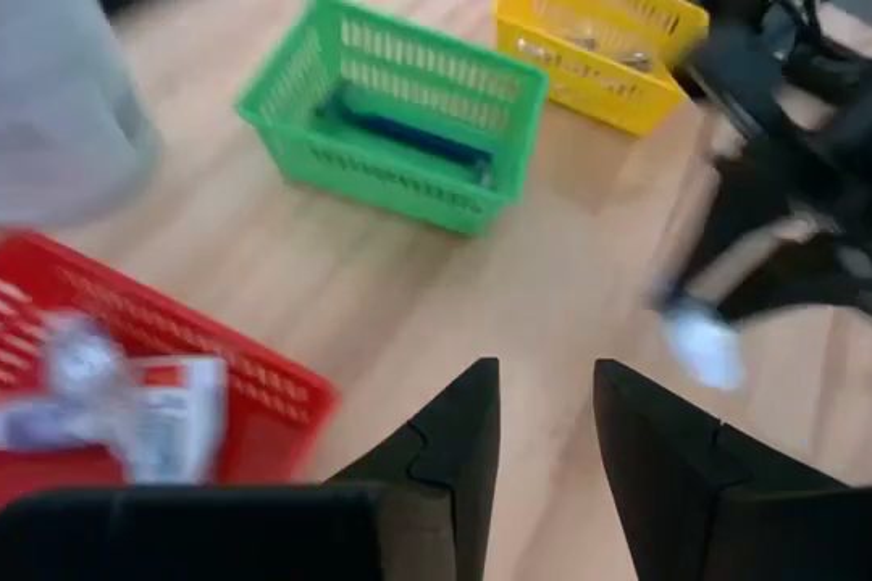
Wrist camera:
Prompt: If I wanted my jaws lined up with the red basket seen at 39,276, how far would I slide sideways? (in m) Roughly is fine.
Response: 0.20 m left.

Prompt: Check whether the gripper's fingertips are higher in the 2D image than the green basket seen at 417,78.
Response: No.

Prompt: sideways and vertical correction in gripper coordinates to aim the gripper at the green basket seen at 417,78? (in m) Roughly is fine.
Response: 0.07 m left, 0.07 m up.

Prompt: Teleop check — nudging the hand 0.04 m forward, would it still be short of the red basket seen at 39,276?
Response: Yes.

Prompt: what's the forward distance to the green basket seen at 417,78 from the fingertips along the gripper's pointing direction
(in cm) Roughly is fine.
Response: About 27 cm.

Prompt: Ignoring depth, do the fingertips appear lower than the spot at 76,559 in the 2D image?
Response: No.

